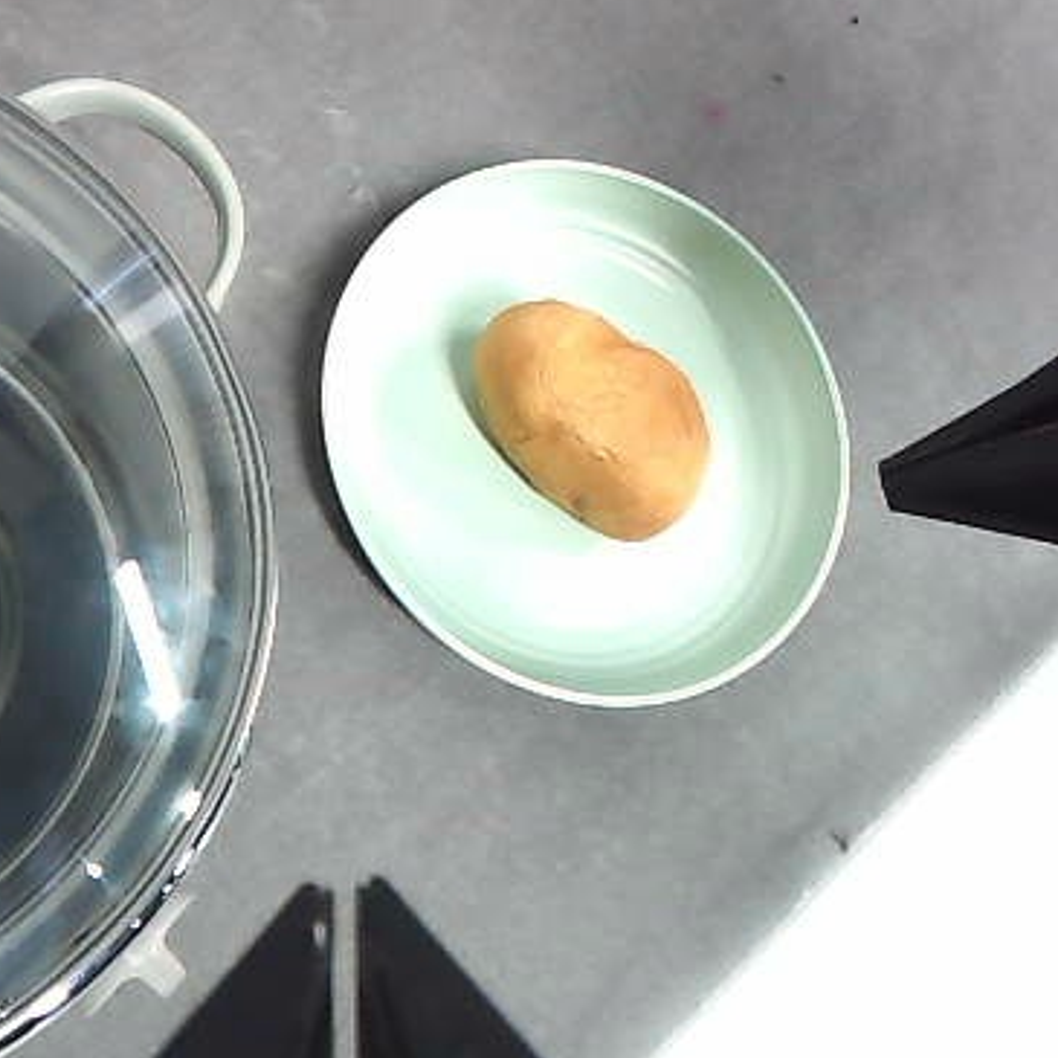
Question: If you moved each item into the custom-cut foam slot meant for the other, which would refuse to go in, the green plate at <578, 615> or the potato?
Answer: the green plate

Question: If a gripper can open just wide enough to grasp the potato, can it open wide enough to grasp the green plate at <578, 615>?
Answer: no

